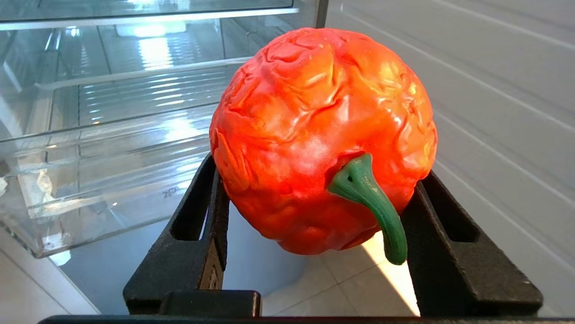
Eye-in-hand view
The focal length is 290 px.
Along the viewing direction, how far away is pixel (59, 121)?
46.7 cm

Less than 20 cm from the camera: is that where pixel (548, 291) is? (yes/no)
no

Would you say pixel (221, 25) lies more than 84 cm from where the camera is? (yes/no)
no

